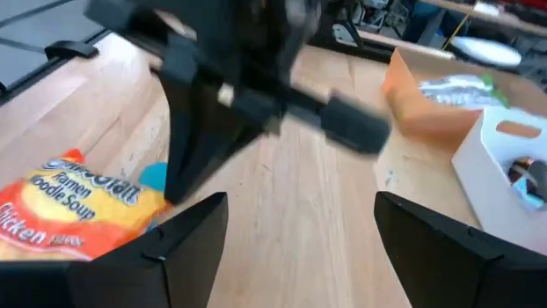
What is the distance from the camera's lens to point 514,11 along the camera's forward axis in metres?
1.938

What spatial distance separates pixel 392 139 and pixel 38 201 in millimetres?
394

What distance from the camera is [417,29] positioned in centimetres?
224.1

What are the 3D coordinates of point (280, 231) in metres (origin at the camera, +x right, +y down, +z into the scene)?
(0.007, 0.070, 0.258)

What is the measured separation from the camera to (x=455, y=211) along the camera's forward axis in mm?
322

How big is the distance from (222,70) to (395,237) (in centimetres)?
10.7

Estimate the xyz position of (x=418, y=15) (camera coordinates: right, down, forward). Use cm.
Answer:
(111.6, -106.9, 217.3)

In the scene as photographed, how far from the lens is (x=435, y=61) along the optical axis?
509 millimetres

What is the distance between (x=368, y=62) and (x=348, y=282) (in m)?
0.490

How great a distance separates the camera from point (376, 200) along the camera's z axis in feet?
0.350

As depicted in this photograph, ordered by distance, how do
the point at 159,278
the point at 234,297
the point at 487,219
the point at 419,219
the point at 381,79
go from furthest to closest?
the point at 381,79 > the point at 487,219 > the point at 234,297 > the point at 419,219 > the point at 159,278

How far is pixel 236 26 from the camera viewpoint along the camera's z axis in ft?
0.336

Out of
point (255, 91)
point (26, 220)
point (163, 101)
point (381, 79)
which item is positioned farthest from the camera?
point (381, 79)

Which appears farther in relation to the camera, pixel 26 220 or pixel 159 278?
pixel 26 220

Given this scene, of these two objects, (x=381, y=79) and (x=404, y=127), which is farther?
(x=381, y=79)

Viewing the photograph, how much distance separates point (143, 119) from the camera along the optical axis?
32.9 cm

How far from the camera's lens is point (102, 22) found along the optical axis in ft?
0.503

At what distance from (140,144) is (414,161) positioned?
0.338 m

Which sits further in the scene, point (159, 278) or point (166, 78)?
point (166, 78)

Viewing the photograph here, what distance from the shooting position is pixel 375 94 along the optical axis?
1.629 ft

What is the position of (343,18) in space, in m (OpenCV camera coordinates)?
(0.148, -0.288, 0.599)

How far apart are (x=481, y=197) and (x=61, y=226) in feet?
1.283

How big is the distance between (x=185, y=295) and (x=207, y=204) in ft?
0.095
